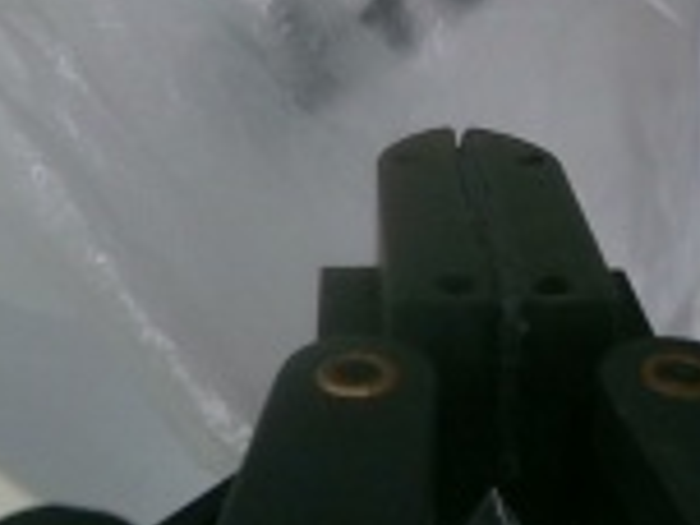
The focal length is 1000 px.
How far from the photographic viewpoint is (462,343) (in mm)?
82

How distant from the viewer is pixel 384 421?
0.069m

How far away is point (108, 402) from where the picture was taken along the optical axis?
0.563ft

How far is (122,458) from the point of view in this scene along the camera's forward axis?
0.169 m

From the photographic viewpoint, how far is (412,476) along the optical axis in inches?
2.53

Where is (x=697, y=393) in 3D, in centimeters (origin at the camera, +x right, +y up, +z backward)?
(2.4, -0.9, -7.1)

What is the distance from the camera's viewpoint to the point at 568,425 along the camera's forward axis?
80mm

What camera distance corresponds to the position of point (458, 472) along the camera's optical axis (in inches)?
3.26

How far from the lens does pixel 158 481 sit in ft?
0.555

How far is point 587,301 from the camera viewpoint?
0.080m
